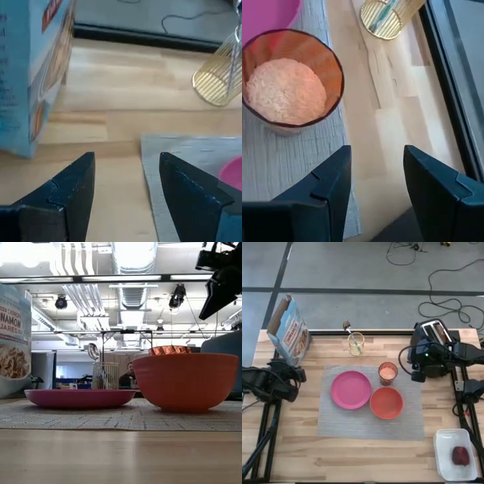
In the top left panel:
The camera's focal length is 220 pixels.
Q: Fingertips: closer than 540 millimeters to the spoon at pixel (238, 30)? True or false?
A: true
